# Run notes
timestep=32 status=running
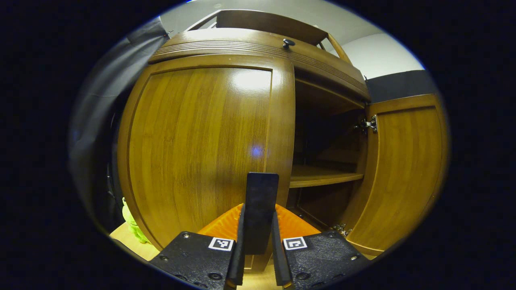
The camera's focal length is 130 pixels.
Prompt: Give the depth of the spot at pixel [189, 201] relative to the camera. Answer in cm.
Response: 14.0cm

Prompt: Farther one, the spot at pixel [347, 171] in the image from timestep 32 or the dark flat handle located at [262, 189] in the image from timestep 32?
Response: the spot at pixel [347, 171] in the image from timestep 32

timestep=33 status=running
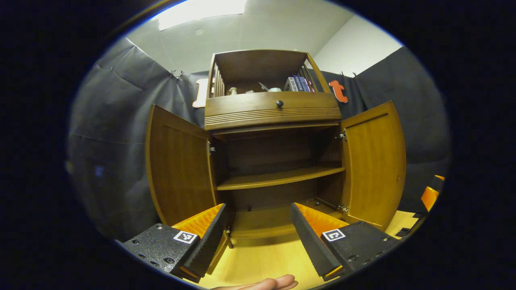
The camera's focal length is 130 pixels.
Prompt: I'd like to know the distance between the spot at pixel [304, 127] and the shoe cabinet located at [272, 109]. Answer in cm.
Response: 14.7cm

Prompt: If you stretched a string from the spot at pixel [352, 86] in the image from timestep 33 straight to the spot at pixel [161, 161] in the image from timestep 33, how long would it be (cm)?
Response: 157.3cm

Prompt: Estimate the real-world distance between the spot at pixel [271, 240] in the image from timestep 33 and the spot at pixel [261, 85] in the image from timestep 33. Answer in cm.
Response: 109.0cm

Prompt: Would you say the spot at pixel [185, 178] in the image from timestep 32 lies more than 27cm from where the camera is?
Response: no

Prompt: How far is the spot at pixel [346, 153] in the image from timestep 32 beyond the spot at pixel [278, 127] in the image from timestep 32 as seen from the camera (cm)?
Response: 18.1cm

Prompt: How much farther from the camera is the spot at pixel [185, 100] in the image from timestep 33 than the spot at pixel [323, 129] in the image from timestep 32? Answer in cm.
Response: 39.8cm

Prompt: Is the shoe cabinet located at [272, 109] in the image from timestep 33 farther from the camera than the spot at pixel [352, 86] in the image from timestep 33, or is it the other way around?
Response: the spot at pixel [352, 86] in the image from timestep 33

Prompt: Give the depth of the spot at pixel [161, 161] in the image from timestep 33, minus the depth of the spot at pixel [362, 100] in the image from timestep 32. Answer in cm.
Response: -5.2cm

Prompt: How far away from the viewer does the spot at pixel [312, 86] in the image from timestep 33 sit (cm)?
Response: 66.2cm

